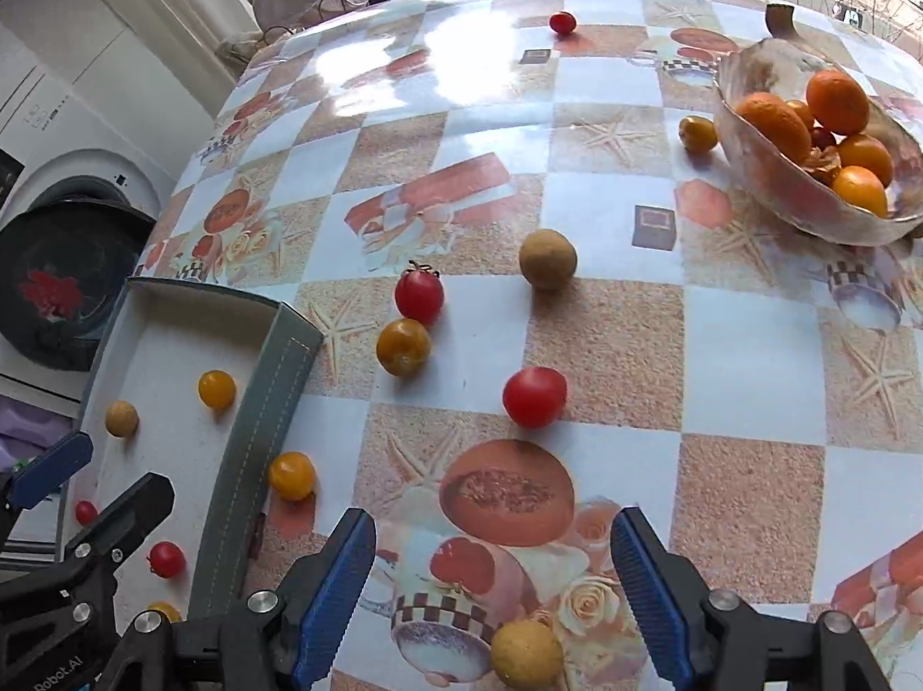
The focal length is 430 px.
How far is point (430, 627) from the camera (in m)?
0.16
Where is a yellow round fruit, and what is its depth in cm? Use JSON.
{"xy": [527, 655], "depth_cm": 12.4}
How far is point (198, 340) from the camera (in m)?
0.23
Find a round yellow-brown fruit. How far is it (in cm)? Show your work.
Position in the image: (546, 257)
Endpoints: (525, 238), (568, 281)
Size in the image = √((568 - 525)² + (281 - 238)²) = 61 px
Actual size ≈ 2.4 cm
Distance from the camera = focal length × actual size / size in the image = 430 × 2.4 / 61 = 16.9 cm
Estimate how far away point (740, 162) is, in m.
0.14
